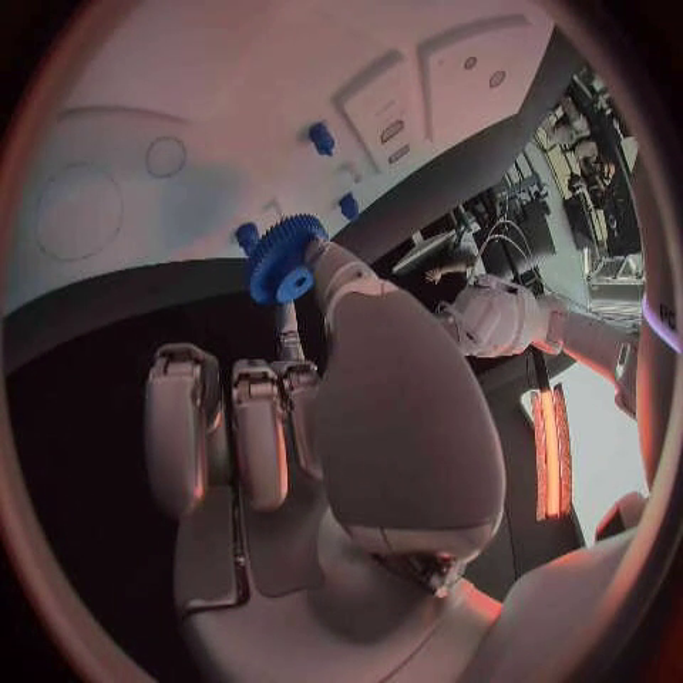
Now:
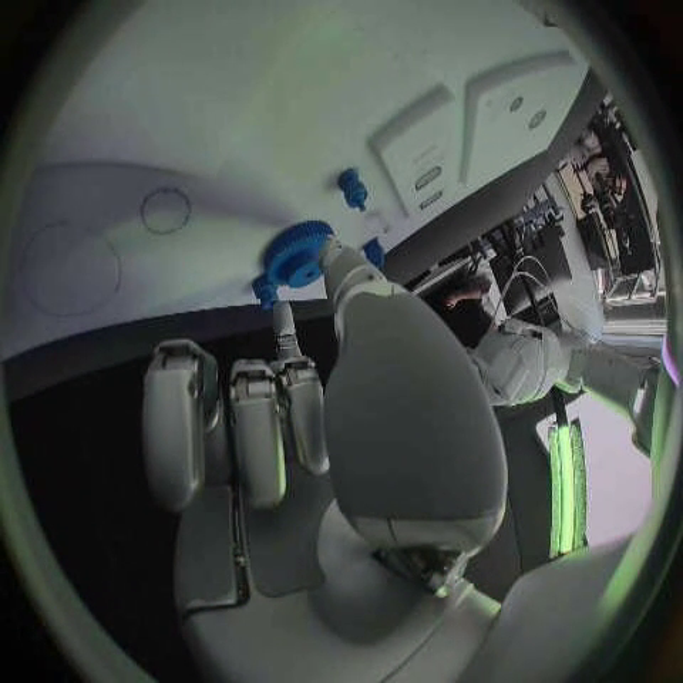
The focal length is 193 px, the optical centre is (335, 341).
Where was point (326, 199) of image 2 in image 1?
[300, 150]
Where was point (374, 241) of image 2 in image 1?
[349, 195]
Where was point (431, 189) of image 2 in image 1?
[398, 143]
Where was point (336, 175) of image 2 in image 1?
[307, 128]
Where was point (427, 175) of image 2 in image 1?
[391, 128]
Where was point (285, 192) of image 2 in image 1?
[264, 142]
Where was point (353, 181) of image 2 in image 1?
[322, 133]
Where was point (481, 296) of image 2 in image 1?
[466, 269]
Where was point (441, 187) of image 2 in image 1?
[407, 141]
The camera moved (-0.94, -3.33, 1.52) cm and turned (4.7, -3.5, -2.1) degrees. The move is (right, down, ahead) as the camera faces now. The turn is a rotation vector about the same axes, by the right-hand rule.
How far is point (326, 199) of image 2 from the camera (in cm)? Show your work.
Same point in image 1: (300, 150)
Lens distortion: too large to triangulate
Estimated depth: about 11.6 cm
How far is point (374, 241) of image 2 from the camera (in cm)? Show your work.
Same point in image 1: (349, 195)
Lens distortion: too large to triangulate
Estimated depth: about 19.9 cm
